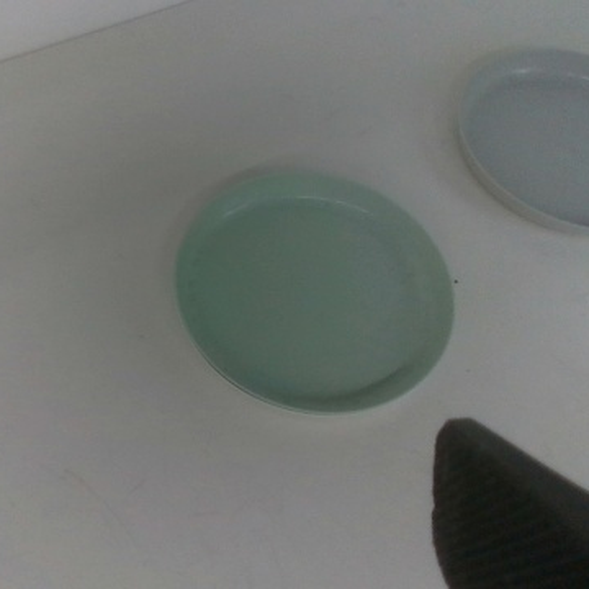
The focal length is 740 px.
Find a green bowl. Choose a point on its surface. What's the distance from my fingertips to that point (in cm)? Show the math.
Where the fingertips would meet: at (221, 476), depth ≈ 11.9 cm
Green bowl: at (316, 290), depth ≈ 52.2 cm
Ahead = object depth − fingertip depth = 52.2 − 11.9 = 40.3 cm
Right of the fingertips ≈ 8.0 cm
Down from the fingertips ≈ -3.4 cm
Distance = √(ahead² + right² + down²) = √(40.3² + 8.0² + (-3.4)²) = 41.2 cm
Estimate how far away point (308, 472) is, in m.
0.450
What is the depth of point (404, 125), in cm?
61.4
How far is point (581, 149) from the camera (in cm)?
60.3
